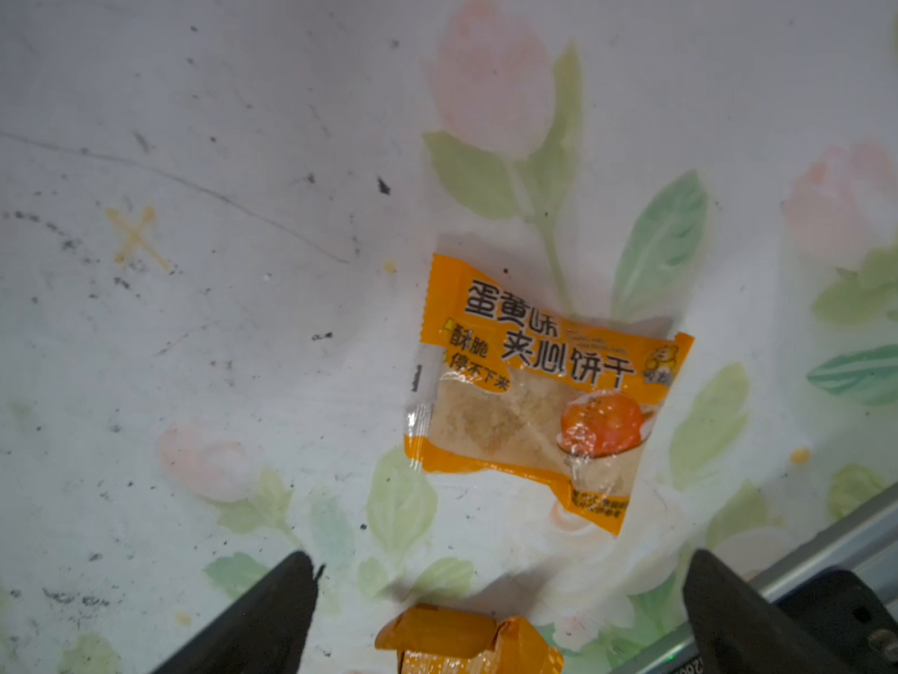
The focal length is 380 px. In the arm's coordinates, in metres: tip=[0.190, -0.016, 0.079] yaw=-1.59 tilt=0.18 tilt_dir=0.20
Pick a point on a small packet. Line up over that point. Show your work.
Small packet: at (540, 391)
Where the gripper would land: (498, 464)
Offset right in the image ≈ 0.015 m
Offset up in the image ≈ 0.025 m
Image right, in the arm's axes = (cos(yaw), sin(yaw)) = (cos(-1.59), sin(-1.59)) = (-0.019, -1.000)
Image up, in the arm's axes = (-sin(yaw), cos(yaw)) = (1.000, -0.019)
Move = offset right × image right + offset up × image up = 0.015 × (-0.019, -1.000) + 0.025 × (1.000, -0.019) = (0.025, -0.015) m
New position = tip + move = (0.190, -0.016) + (0.025, -0.015) = (0.215, -0.031) m
Distance to move = √(0.025² + (-0.015)²) = 0.029 m
Lined up to begin with (within 0.02 m)? 0.029 ≥ 0.02, so no
